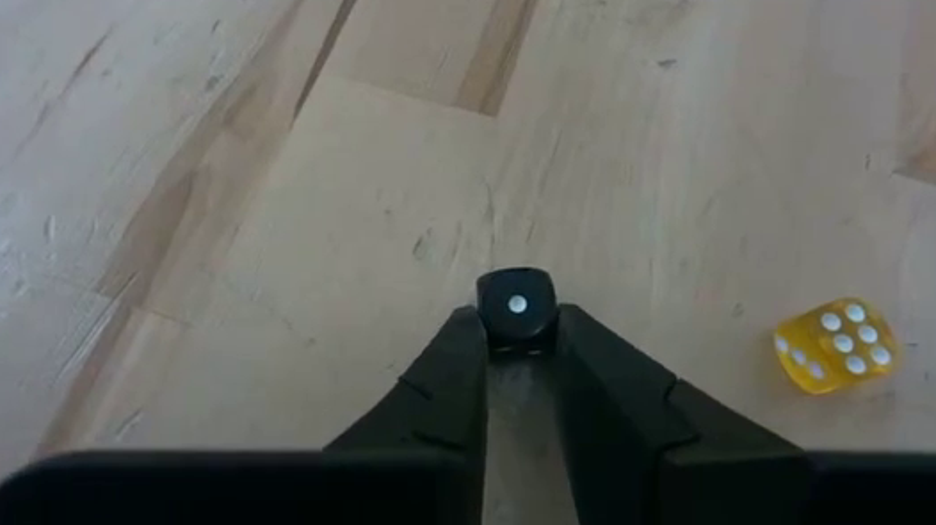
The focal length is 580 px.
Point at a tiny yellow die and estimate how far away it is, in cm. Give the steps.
Position in the image: (833, 344)
Edge pixels: (822, 304), (848, 385)
Size in pixels = sqrt((848 - 822)^2 + (385 - 304)^2) = 85 px
Actual size ≈ 1.4 cm
Depth = focal length * actual size / size in pixels = 580 * 1.4 / 85 = 9.6 cm
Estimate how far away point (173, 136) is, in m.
0.130
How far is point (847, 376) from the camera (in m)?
0.097
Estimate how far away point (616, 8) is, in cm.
14.2
